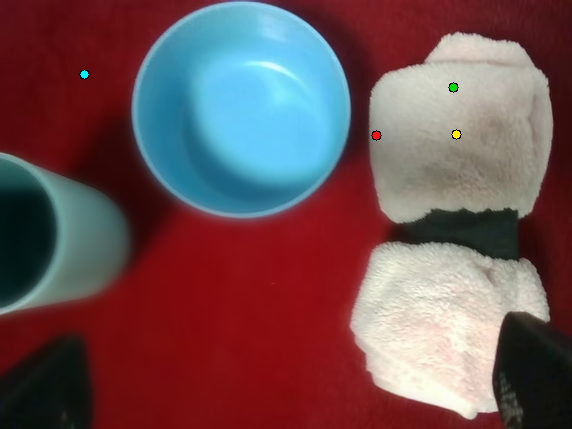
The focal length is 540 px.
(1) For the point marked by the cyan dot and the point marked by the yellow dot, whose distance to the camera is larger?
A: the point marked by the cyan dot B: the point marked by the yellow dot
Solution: A
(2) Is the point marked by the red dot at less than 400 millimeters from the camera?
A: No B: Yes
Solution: B
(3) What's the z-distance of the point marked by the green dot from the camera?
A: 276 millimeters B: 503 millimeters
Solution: A
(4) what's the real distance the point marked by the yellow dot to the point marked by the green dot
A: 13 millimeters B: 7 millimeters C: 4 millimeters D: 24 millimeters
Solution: D
